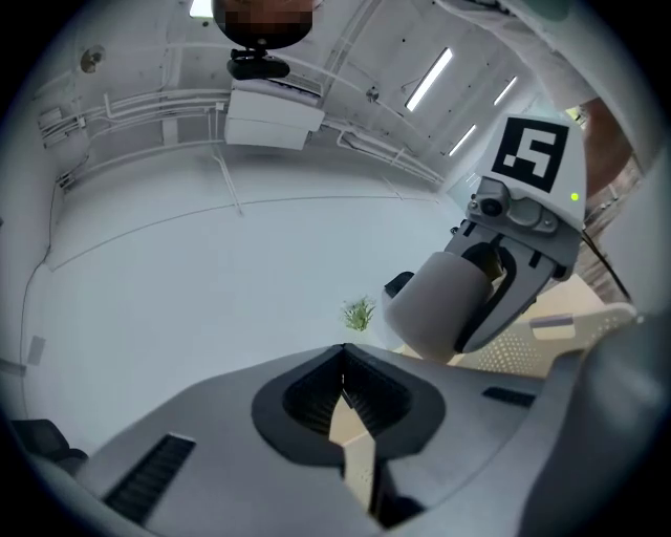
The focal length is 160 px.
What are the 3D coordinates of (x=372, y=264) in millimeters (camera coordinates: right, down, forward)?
(284, -30, 1238)

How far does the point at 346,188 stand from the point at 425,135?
3696 millimetres

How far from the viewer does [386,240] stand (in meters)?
1.51

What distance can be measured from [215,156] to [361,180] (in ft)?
5.72

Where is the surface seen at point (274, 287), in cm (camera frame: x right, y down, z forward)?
(-33.3, 10.3, 80.3)

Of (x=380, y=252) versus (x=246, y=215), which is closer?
(x=246, y=215)

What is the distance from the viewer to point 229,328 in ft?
1.98

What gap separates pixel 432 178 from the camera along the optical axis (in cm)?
363.8

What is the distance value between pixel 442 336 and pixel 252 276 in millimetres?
854

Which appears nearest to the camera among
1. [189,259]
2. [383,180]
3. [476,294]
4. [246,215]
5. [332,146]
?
[476,294]

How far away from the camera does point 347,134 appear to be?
1591 mm

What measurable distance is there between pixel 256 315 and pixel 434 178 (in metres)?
5.21

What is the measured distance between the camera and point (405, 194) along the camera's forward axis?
8.646 ft

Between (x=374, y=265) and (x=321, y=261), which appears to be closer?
(x=321, y=261)

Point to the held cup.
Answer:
(440,306)

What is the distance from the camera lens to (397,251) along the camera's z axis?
151.4 cm

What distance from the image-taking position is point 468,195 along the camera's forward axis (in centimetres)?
397.2

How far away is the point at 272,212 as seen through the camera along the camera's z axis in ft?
3.47
